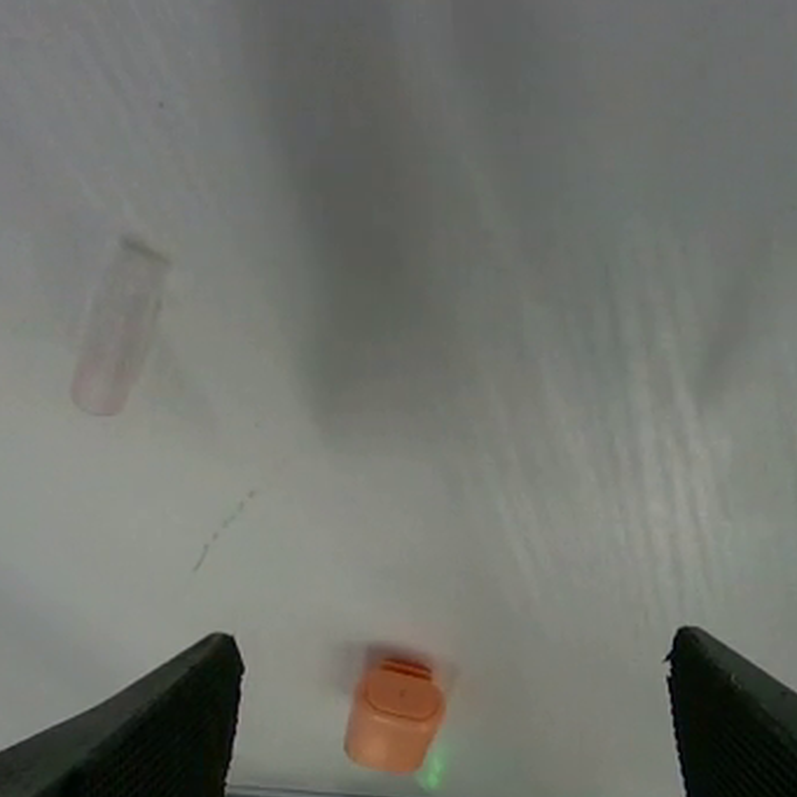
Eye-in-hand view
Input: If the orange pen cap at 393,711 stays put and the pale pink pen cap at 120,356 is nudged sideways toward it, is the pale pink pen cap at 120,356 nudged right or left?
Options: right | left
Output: right
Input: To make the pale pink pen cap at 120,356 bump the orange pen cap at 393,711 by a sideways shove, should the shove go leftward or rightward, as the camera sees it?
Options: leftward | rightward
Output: rightward
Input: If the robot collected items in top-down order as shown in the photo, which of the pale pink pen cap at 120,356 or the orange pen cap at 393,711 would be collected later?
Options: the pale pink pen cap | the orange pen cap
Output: the orange pen cap
